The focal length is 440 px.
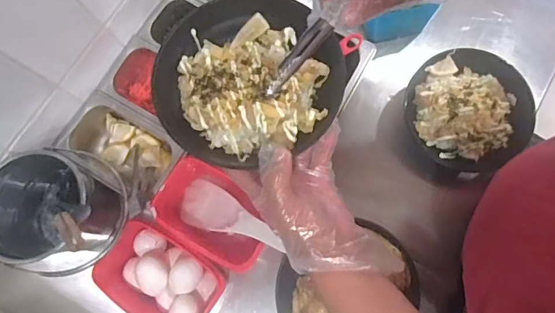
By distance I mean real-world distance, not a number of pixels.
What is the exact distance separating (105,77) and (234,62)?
0.340 metres

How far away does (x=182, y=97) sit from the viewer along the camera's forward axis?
17.93 inches

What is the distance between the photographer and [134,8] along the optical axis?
0.674m

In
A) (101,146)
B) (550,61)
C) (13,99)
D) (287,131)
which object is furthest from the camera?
(550,61)

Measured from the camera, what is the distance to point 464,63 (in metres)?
0.636

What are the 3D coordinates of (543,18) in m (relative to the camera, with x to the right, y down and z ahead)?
(0.722, -0.375, 1.115)

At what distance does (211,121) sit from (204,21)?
113mm

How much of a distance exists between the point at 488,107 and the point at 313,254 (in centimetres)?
38.8

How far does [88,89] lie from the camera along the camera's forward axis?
67.7 centimetres

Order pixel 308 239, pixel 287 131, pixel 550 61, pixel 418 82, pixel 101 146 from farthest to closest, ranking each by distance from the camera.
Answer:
1. pixel 550 61
2. pixel 101 146
3. pixel 418 82
4. pixel 287 131
5. pixel 308 239

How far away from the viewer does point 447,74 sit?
633mm

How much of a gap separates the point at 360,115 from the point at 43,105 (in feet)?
1.532

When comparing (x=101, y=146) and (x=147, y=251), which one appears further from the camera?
(x=101, y=146)

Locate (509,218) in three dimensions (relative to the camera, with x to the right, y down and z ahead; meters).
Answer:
(0.203, 0.054, 0.373)

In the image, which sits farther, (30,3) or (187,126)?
(30,3)

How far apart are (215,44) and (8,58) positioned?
249 mm

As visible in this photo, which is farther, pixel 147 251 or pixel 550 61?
pixel 550 61

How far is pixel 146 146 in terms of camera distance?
699 millimetres

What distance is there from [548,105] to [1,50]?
1.641 meters

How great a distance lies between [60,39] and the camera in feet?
1.922

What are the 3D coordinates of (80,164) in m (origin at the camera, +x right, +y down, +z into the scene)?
(-0.269, 0.008, 0.649)

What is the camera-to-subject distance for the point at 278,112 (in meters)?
0.409

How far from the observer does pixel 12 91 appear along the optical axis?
1.886 ft
